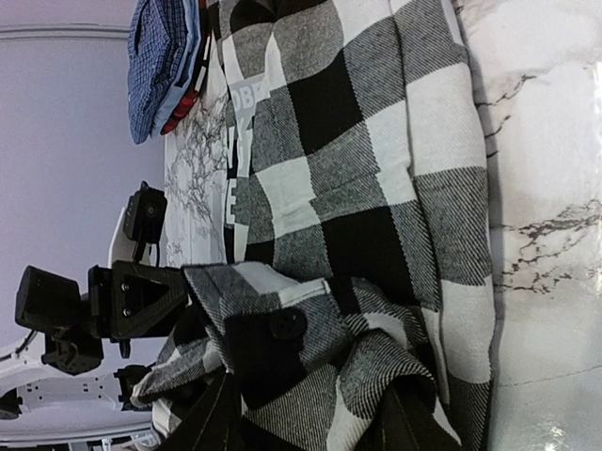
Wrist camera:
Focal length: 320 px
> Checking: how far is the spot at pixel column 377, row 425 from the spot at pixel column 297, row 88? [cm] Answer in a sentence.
The actual distance between the spot at pixel column 377, row 425 and the spot at pixel column 297, row 88 is close to 14.6 centimetres.
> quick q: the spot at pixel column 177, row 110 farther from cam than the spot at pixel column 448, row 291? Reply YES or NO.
YES
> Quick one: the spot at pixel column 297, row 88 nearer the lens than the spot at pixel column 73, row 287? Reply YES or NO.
YES
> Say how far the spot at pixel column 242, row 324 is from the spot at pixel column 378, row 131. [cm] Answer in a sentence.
The spot at pixel column 242, row 324 and the spot at pixel column 378, row 131 are 8.5 centimetres apart.
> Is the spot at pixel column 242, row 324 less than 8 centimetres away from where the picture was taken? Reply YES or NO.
NO
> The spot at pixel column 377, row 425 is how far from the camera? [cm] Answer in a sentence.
Judging by eye, the spot at pixel column 377, row 425 is 7.6 centimetres from the camera.
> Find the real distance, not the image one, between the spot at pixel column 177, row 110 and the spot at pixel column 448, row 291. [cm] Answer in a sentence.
Going straight from the spot at pixel column 177, row 110 to the spot at pixel column 448, row 291 covers 45.3 centimetres.
